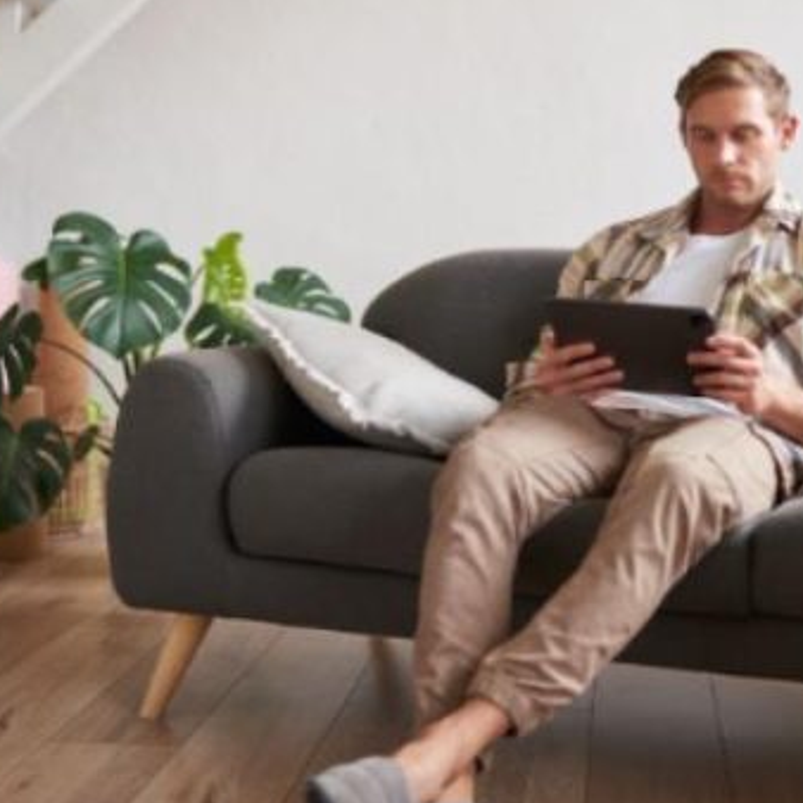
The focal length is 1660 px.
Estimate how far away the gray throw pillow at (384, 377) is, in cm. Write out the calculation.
Opposite edges: (240, 307), (478, 426)
Physical size ≈ 41.0 cm
Size in the image = √((478 - 240)² + (426 - 307)²) = 266 px
Depth = focal length × physical size / size in the image = 1660 × 41.0 / 266 = 255.9 cm
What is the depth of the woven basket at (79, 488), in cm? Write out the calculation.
Opposite edges: (91, 451), (85, 535)
Physical size ≈ 21.1 cm
Size in the image = √((91 - 85)² + (535 - 451)²) = 84 px
Depth = focal length × physical size / size in the image = 1660 × 21.1 / 84 = 417.0 cm
